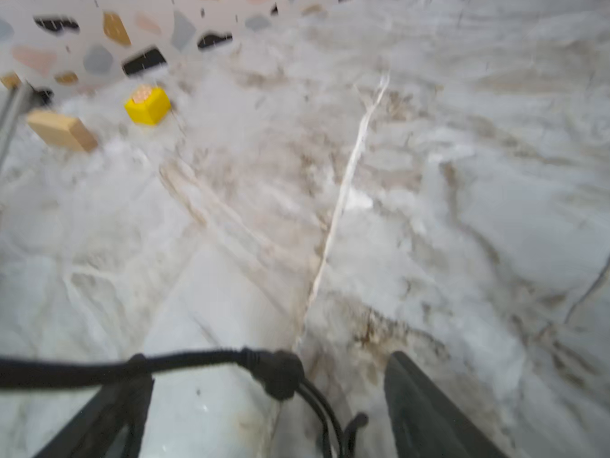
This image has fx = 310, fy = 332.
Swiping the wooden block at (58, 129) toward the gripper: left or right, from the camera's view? right
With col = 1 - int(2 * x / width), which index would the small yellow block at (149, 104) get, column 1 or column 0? column 1
